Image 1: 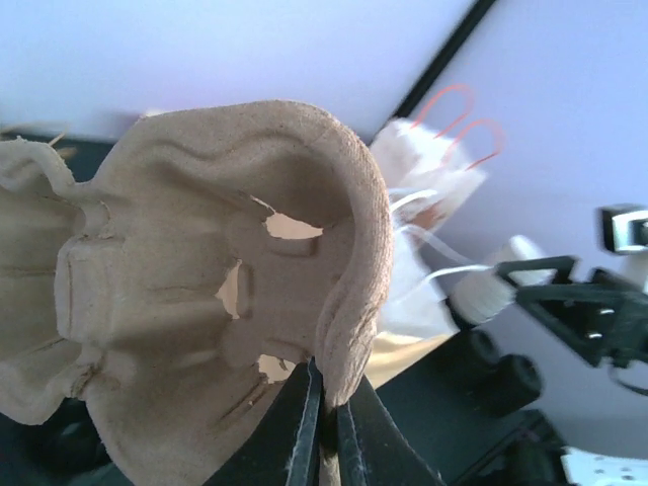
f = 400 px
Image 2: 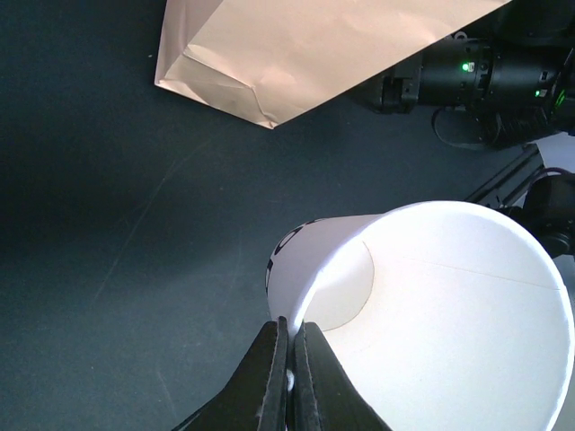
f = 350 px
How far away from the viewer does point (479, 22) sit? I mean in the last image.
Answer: 280 millimeters
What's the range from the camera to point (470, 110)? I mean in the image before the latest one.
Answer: 912 millimeters
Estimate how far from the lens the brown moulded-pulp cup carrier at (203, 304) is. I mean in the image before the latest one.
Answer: 140 millimeters
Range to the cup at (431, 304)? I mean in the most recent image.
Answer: 147 millimeters
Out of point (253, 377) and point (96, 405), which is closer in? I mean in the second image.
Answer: point (253, 377)
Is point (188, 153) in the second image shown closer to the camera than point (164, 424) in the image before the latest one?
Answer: nope
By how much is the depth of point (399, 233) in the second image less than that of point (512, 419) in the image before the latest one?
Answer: 601 millimeters
